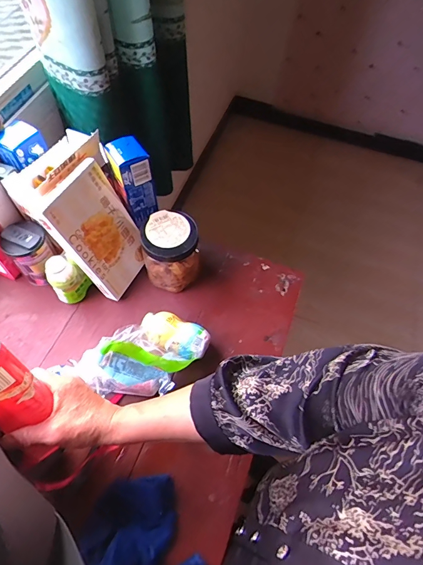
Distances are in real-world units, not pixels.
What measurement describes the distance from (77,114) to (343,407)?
663 mm

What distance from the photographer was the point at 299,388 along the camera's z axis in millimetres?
353

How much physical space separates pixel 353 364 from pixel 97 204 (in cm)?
40.6

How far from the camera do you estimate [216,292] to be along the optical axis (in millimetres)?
630

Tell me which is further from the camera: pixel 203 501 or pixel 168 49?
pixel 168 49

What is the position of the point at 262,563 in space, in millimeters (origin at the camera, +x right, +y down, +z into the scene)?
(40, 221, 280)

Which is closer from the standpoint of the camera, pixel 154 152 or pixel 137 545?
pixel 137 545

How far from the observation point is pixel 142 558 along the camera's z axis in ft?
1.36

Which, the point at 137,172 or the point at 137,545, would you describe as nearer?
the point at 137,545

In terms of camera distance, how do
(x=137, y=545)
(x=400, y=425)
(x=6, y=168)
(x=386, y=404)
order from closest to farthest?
(x=400, y=425)
(x=386, y=404)
(x=137, y=545)
(x=6, y=168)

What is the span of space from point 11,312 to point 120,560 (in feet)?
1.32

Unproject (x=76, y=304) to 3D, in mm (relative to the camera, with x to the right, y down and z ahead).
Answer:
(-229, 38, 604)

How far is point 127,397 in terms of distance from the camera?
528 mm

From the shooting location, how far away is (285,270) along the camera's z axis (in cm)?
66.2

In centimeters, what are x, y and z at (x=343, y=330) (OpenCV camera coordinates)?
(63.4, 22.9, 170.8)

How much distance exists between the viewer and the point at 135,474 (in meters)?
0.48

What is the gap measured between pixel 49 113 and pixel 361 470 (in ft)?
2.56

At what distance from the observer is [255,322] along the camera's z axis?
60.6cm

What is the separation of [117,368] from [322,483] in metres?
0.28

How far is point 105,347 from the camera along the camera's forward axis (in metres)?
0.44

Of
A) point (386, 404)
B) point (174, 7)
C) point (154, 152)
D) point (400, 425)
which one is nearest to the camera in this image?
point (400, 425)

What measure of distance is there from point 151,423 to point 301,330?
1313mm

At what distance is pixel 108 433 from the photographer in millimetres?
394
